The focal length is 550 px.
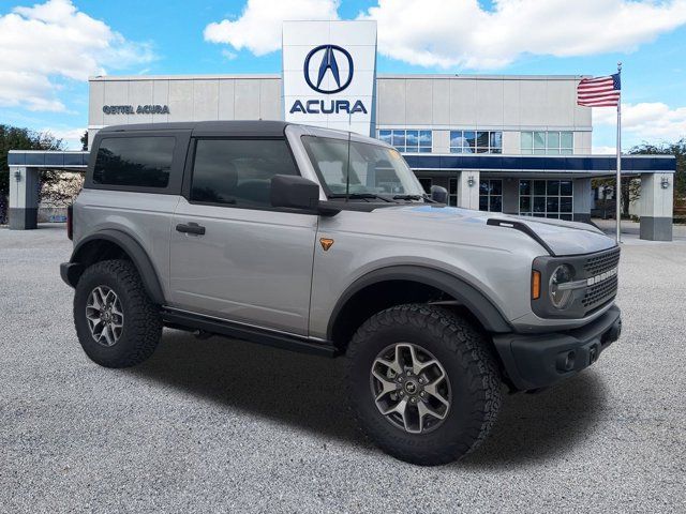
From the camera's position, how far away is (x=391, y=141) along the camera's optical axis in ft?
117

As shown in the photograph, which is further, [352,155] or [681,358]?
[681,358]

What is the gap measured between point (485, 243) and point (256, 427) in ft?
6.34

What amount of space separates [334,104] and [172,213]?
1941cm

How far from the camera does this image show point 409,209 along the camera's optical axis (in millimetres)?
3670

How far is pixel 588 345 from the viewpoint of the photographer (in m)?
3.10

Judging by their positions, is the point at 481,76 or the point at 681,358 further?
the point at 481,76

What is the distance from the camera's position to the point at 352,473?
3.05m

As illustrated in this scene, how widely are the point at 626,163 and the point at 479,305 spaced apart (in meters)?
27.4

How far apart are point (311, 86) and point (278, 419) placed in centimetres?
2065

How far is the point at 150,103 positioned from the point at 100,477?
38362 mm

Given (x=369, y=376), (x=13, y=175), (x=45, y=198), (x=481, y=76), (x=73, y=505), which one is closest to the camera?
(x=73, y=505)

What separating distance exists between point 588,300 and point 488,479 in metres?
1.18

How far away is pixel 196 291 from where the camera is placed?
163 inches

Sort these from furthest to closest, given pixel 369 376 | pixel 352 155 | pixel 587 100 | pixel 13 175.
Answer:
1. pixel 13 175
2. pixel 587 100
3. pixel 352 155
4. pixel 369 376

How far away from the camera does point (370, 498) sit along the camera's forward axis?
2.79 metres

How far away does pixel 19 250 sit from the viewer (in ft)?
57.8

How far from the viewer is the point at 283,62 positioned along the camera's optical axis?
22.9 m

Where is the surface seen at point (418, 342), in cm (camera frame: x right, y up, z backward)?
(42, -47, -308)

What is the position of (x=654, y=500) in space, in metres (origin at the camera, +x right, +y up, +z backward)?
(1.56, -1.22, -2.76)

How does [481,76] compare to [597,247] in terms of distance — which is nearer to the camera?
[597,247]

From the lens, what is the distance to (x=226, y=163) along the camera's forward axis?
13.5 ft

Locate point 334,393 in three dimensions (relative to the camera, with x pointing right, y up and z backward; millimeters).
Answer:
(-63, -1079, -4363)
